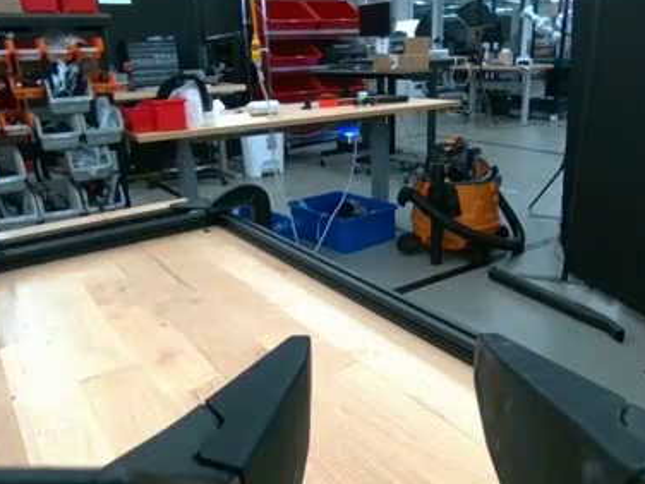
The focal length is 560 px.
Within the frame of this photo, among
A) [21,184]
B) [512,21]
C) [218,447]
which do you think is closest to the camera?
[218,447]

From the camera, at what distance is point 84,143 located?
2017 millimetres

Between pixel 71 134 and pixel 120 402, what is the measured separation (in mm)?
1839

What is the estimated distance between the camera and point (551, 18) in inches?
188.17

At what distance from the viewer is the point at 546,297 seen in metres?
2.14

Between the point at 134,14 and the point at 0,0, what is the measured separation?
67.82 inches

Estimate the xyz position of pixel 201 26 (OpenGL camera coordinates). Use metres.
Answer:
(-0.810, 1.444, -3.786)

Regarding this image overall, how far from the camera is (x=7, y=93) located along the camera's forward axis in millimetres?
2021

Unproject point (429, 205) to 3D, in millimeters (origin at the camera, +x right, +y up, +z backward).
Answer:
(483, 163, -2488)

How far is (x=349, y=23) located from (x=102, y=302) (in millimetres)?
3522

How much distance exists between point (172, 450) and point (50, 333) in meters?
0.49

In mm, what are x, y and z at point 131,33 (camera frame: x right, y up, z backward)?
(-1220, 1329, -3603)

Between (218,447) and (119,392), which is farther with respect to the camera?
(119,392)

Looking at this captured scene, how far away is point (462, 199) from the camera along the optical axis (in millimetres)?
2479

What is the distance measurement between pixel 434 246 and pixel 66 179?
1.57 m

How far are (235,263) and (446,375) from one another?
0.31m

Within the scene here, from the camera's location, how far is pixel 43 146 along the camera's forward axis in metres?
1.97

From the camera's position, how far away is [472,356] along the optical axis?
424 millimetres

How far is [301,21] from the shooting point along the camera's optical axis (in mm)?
3586

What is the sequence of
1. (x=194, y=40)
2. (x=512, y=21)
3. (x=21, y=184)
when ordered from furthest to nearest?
(x=512, y=21)
(x=194, y=40)
(x=21, y=184)

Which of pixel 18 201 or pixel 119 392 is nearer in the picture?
pixel 119 392

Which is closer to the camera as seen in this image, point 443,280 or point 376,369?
point 376,369

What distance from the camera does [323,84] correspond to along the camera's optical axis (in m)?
3.59
